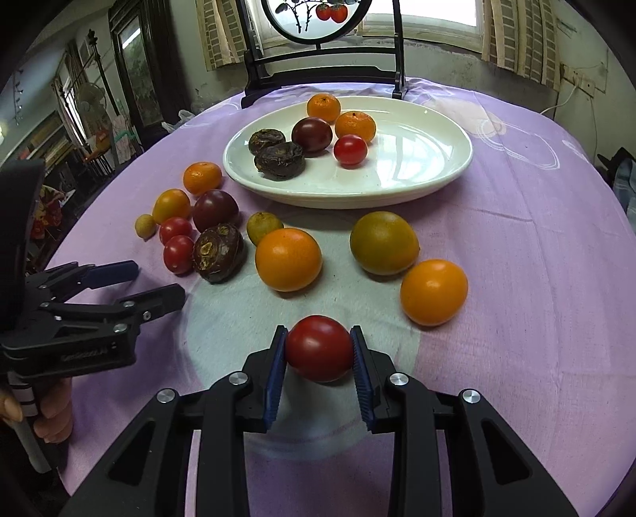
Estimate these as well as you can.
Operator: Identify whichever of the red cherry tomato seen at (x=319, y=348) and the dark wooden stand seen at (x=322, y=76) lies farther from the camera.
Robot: The dark wooden stand
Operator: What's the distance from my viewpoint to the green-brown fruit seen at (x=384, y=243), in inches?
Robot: 5 inches
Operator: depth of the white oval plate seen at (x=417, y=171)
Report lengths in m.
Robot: 0.20 metres
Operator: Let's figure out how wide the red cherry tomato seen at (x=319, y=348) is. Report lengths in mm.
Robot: 30 millimetres
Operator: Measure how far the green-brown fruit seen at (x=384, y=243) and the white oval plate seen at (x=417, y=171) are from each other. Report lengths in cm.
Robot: 12 centimetres
